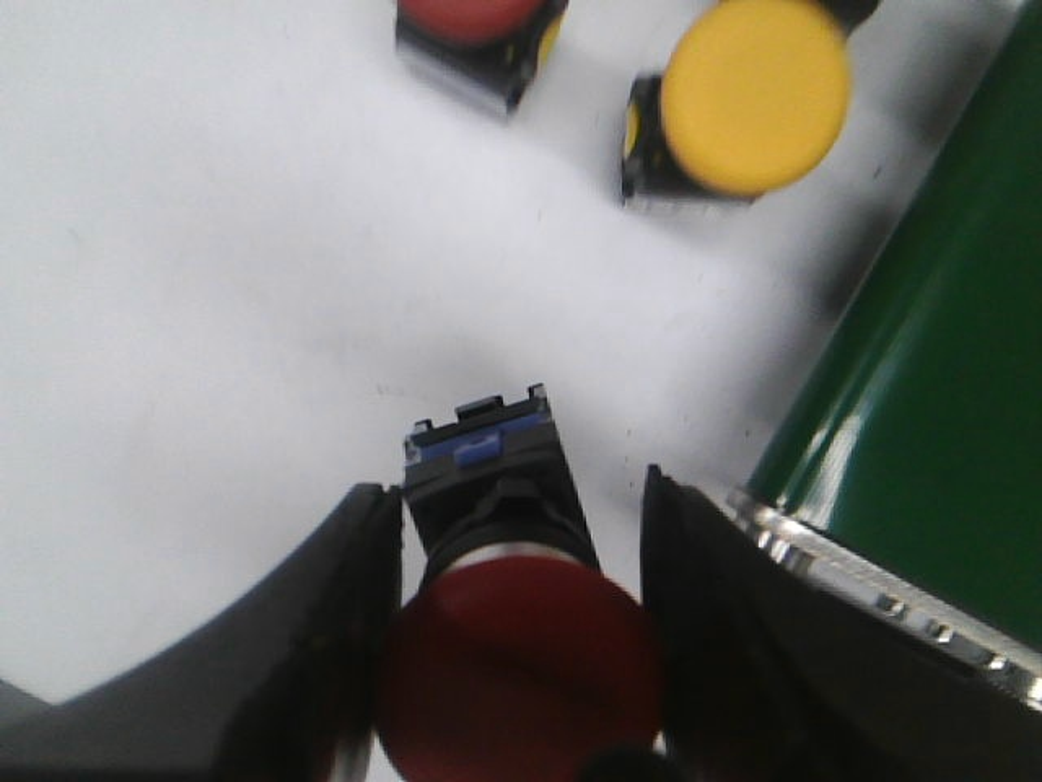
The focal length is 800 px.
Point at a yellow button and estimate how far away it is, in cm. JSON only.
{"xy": [754, 98], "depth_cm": 16.6}
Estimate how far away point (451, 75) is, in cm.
21.6
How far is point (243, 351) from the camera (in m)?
0.244
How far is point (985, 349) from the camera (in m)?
0.177
